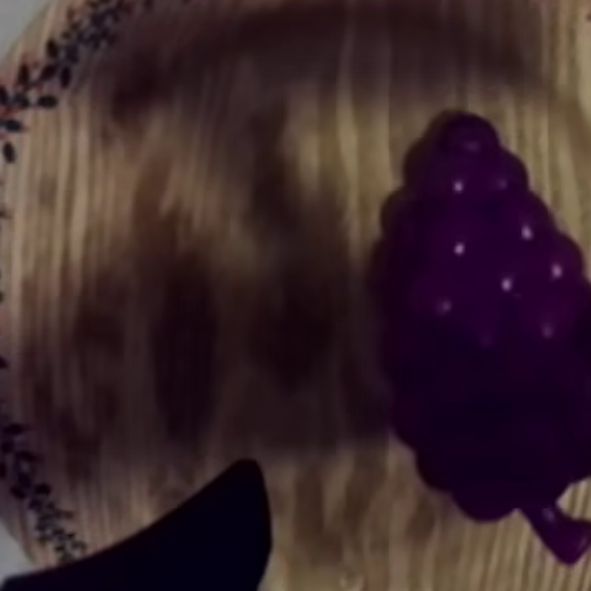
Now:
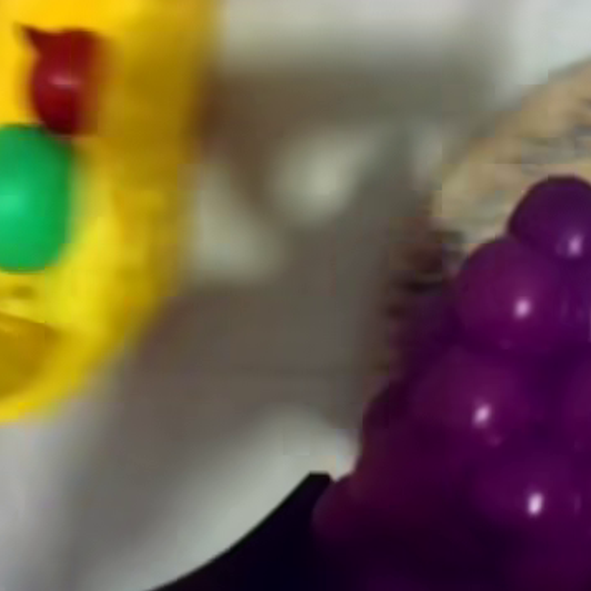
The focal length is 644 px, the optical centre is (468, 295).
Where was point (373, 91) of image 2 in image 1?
out of view
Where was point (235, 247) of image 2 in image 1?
out of view
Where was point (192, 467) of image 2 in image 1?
out of view
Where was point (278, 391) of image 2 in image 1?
out of view
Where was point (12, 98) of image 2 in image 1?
out of view
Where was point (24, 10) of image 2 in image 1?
out of view
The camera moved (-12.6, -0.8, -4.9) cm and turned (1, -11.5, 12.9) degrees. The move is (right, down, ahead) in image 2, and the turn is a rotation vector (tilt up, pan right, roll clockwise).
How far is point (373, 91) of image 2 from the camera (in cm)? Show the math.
Same point in image 1: out of view, so can't triangulate
Depth by eye ≈ 27.4 cm
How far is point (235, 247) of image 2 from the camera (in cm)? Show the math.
Same point in image 1: out of view, so can't triangulate
Depth by eye ≈ 28.9 cm
